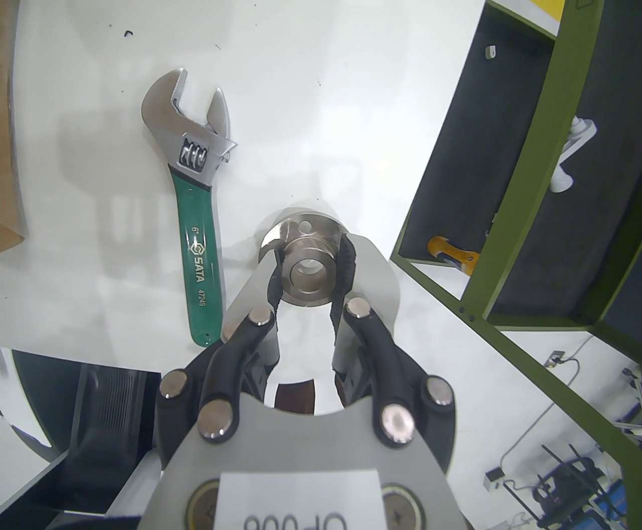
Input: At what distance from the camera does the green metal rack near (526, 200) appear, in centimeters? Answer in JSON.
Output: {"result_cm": 33.9}
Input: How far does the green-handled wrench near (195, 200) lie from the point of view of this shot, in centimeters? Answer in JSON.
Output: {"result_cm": 12.8}
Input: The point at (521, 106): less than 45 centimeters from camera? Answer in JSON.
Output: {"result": false}
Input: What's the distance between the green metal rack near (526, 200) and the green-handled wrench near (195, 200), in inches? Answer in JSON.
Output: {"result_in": 17.4}
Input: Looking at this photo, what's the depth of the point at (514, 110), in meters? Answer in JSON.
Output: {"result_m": 0.609}
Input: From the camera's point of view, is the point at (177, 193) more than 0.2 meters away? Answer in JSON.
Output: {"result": false}
